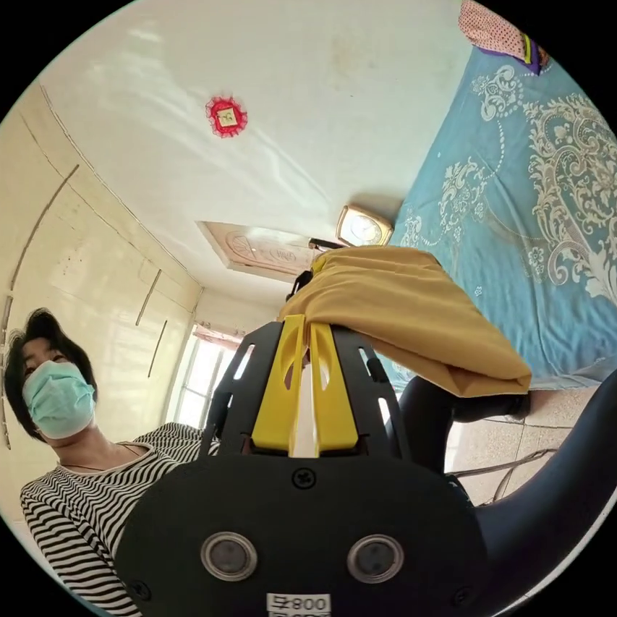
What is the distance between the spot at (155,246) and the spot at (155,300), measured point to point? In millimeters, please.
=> 824 mm.
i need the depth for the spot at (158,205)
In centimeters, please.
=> 164.2 cm.
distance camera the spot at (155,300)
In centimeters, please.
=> 262.0 cm.
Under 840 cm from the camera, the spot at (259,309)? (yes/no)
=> Yes.
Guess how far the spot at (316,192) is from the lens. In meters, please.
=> 1.232 m.
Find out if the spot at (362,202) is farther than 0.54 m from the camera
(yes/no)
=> Yes.
